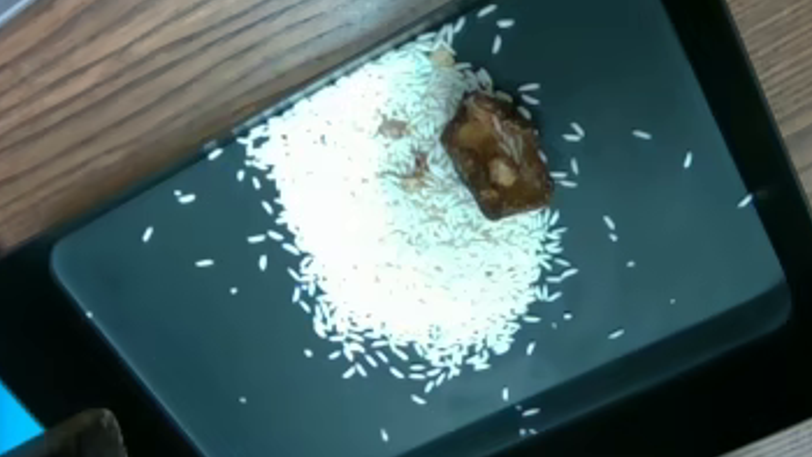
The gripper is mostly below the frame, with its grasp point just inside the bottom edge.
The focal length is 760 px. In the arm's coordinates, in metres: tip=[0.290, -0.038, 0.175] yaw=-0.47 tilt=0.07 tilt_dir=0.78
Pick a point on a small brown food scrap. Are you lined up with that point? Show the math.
Small brown food scrap: at (493, 144)
Going straight down, the gripper lands at: (474, 107)
Gap right in the picture ≈ 0.007 m
Gap up in the picture ≈ -0.011 m
Picture right, in the arm's axes = (cos(yaw), sin(yaw)) = (cos(-0.47), sin(-0.47)) = (0.892, -0.453)
Picture up, in the arm's axes = (-sin(yaw), cos(yaw)) = (0.453, 0.892)
Move = gap right × picture right + gap up × picture up = 0.007 × (0.892, -0.453) + (-0.011) × (0.453, 0.892) = (0.001, -0.013) m
Goal = tip + move = (0.290, -0.038) + (0.001, -0.013) = (0.291, -0.051) m
Length of the move = √(0.001² + (-0.013)²) = 0.013 m
Lined up (within 0.02 m)? 0.013 < 0.02, so yes
